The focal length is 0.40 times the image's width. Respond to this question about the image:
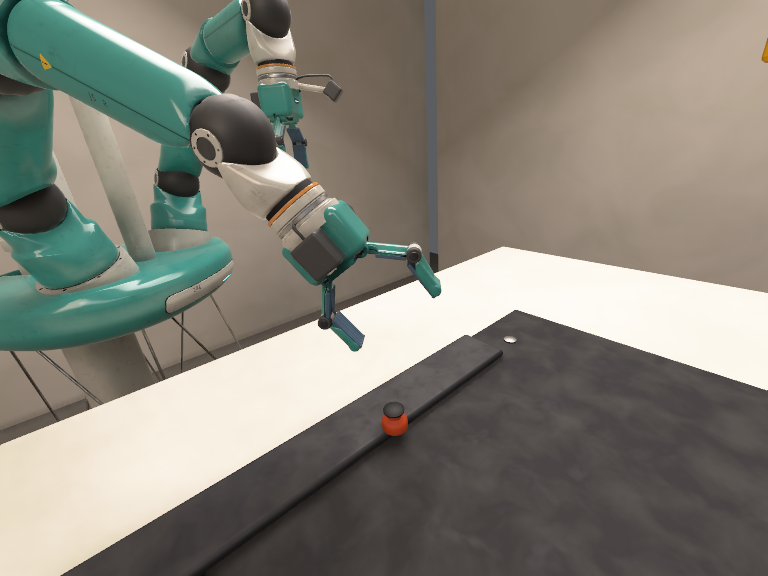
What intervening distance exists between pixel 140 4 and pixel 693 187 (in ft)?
8.63

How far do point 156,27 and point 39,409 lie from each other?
189.7cm

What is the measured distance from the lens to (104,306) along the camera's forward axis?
0.61m

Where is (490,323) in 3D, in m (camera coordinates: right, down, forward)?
(0.217, 0.072, 0.668)

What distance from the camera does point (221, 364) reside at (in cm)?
60.1

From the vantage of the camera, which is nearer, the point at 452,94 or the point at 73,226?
the point at 73,226

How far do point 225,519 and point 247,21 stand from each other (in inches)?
25.75

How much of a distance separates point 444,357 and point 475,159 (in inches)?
83.94

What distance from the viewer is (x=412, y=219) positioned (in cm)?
284.7

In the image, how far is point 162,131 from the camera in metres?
0.28

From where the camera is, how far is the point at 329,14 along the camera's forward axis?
1.98m

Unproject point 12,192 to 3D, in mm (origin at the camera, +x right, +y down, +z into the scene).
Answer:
(-543, -140, 480)

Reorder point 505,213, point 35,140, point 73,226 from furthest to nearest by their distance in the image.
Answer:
1. point 505,213
2. point 73,226
3. point 35,140

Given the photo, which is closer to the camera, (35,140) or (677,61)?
(35,140)

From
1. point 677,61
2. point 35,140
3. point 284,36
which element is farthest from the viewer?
point 677,61

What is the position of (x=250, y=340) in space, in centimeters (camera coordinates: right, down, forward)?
(-86.4, 34.0, 212.2)

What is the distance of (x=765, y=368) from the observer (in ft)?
1.59

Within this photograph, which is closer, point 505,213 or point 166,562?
point 166,562

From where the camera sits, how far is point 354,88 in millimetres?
2204

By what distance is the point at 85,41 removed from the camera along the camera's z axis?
0.874 ft

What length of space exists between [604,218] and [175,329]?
2.50 m

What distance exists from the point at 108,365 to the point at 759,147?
2.43 metres

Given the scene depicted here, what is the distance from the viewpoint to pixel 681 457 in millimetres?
355
